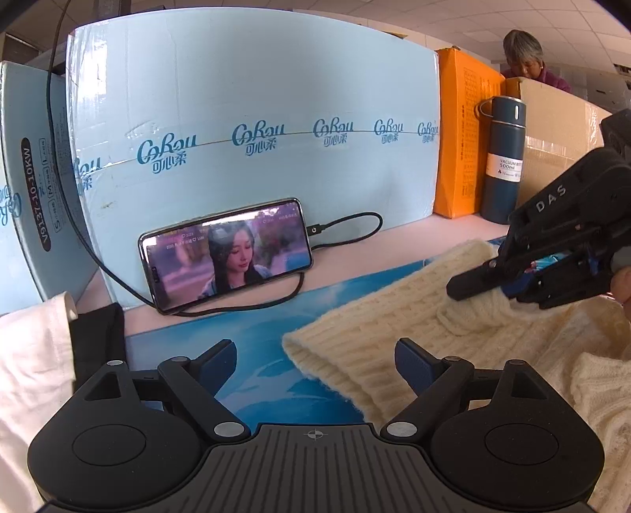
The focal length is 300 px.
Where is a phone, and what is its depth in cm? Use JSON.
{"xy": [198, 261], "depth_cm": 24.9}
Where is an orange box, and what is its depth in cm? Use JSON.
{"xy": [467, 82], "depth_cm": 35.8}
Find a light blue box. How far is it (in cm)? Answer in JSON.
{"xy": [196, 113], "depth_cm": 21.3}
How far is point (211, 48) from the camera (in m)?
0.192
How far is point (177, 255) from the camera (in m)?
0.239
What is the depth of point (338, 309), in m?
0.203
